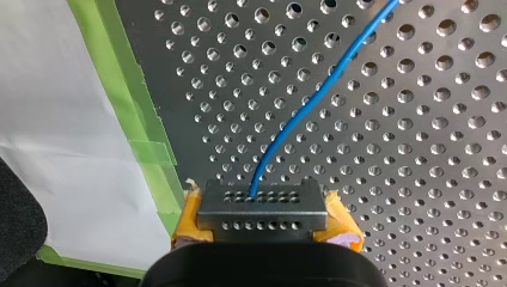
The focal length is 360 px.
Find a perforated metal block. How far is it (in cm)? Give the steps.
Position in the image: (279, 217)
Edge pixels: (199, 210), (325, 210)
Apparent span = 325 - 199 = 126 px
Real span ≈ 4.0 cm
Distance from the camera = focal length × real span / apparent span = 360 × 4.0 / 126 = 11.4 cm
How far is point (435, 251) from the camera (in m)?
0.296
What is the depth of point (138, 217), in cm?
40.5
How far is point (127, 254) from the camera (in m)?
0.471
